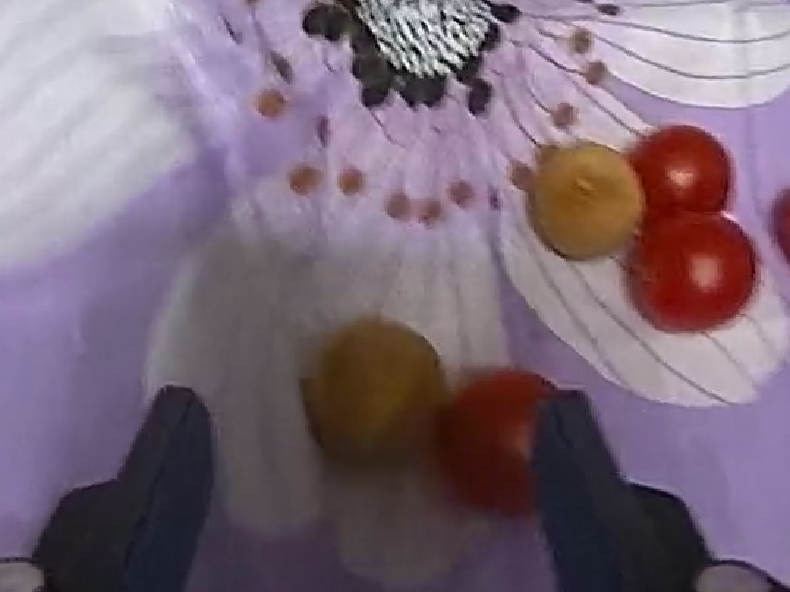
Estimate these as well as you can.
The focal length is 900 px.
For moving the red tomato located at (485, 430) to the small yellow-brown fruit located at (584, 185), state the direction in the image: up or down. up
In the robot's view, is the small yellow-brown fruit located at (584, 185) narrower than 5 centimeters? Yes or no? yes
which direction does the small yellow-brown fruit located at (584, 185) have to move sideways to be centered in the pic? left
